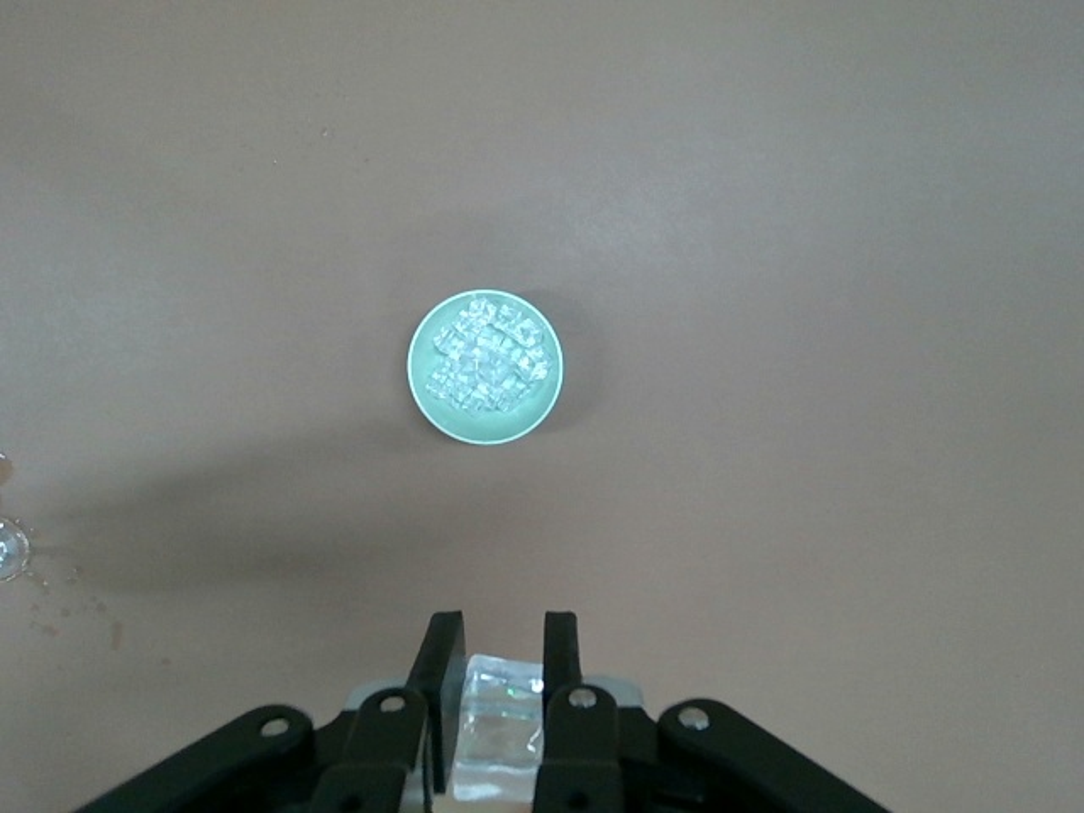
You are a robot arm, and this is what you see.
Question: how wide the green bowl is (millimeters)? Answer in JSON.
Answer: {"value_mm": 135}

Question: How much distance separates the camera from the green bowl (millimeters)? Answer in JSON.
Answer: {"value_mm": 597}

